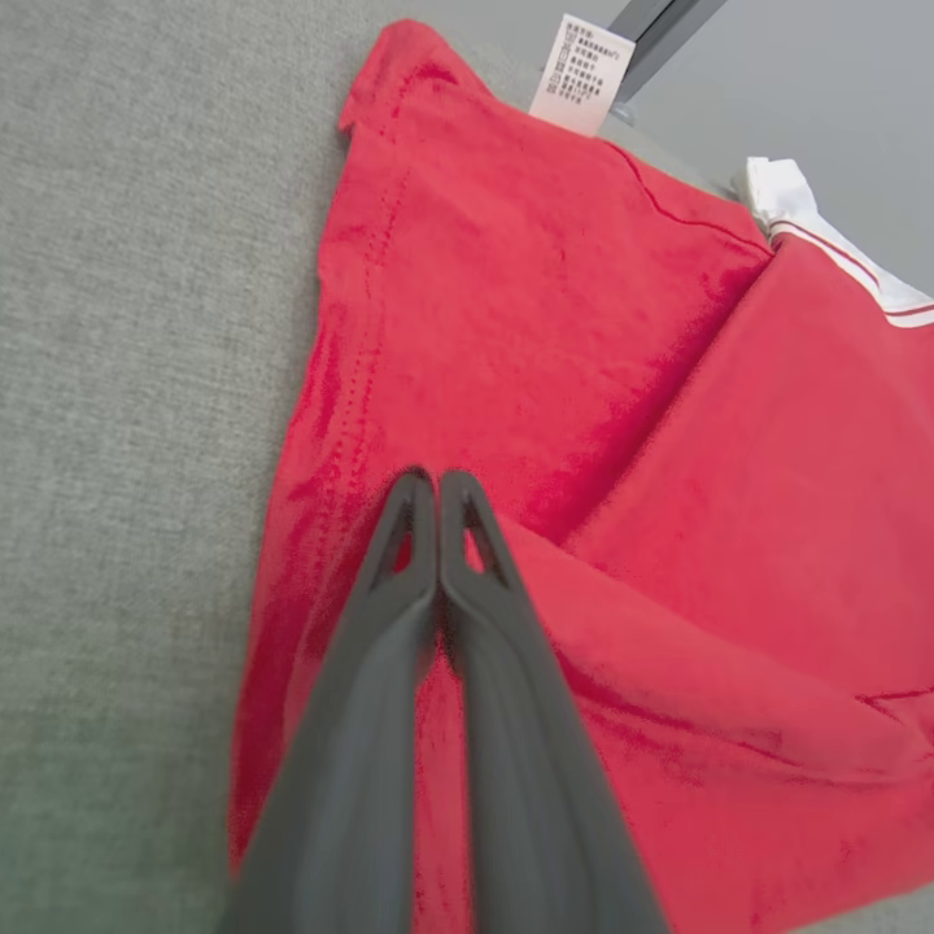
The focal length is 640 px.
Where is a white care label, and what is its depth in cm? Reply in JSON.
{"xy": [590, 53], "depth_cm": 20.2}
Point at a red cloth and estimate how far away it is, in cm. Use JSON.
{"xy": [729, 443], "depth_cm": 21.0}
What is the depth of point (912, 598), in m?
0.234
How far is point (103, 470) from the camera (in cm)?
11.2
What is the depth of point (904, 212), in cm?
67.1
